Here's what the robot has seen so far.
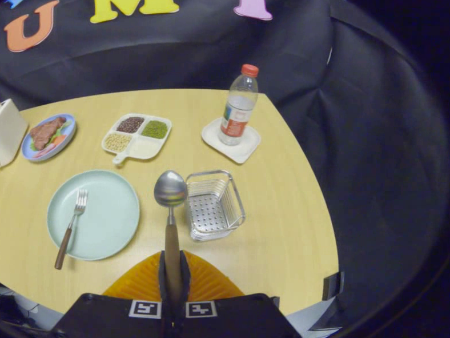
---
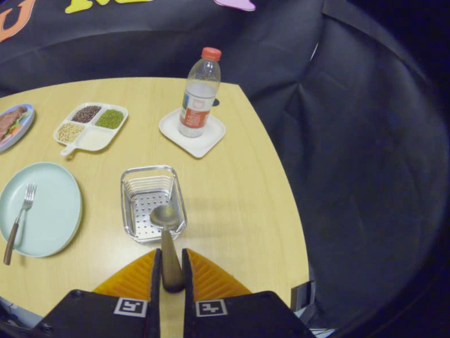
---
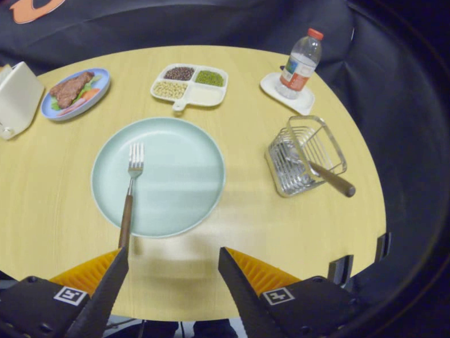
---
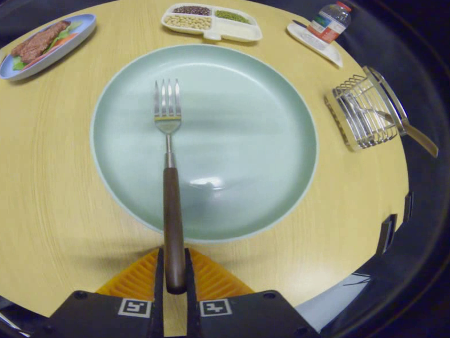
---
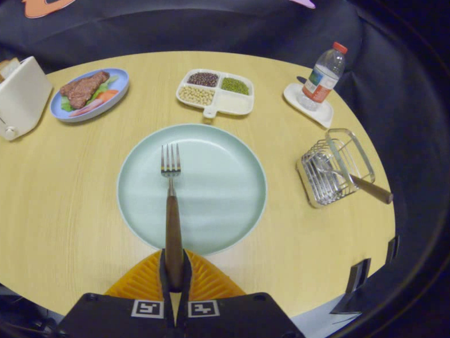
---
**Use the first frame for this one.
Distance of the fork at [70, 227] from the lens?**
Close to 23.6 centimeters.

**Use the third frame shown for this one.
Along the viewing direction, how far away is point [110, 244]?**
20.6 centimeters.

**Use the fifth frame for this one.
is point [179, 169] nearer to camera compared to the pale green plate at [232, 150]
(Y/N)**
Y

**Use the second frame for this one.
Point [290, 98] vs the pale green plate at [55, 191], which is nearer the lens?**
The pale green plate at [55, 191] is nearer the lens.

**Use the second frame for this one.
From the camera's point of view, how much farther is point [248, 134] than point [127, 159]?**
14.9 centimeters more distance.

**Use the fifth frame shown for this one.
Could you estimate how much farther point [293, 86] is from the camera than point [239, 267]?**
Point [293, 86] sits 22.9 centimeters further back.

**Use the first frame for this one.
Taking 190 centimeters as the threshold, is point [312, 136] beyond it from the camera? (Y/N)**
N

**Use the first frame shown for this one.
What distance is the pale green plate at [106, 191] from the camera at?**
Somewhere near 31.1 centimeters.

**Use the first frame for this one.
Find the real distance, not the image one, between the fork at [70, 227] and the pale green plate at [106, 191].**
About 11.7 centimeters, straight-line.

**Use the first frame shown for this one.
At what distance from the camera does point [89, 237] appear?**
I'd estimate 24.5 centimeters.

